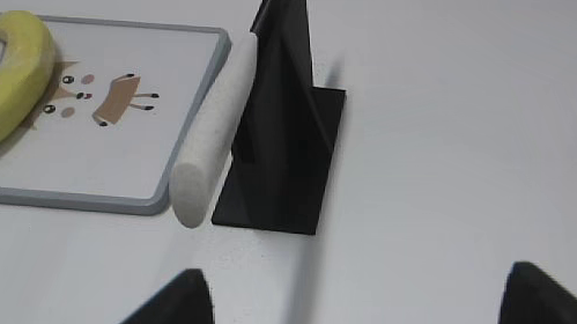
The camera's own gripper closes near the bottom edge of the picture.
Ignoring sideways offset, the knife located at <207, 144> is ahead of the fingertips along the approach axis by 159 millimetres.
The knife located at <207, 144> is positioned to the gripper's left.
